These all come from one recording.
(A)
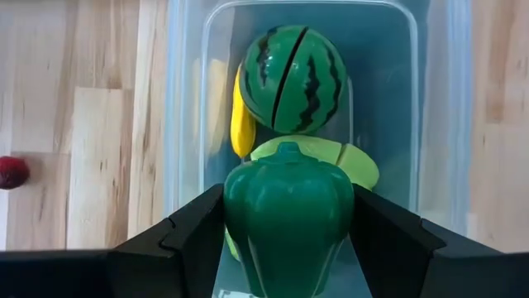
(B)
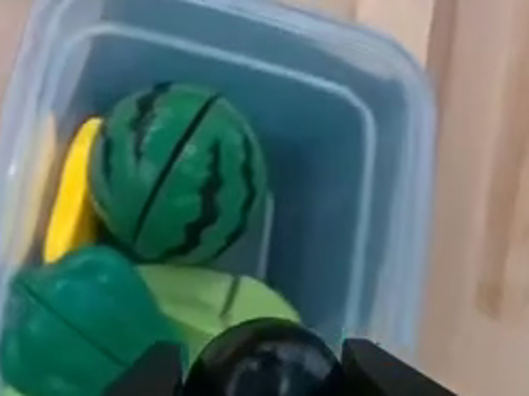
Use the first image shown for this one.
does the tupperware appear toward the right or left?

right

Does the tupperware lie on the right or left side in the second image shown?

left

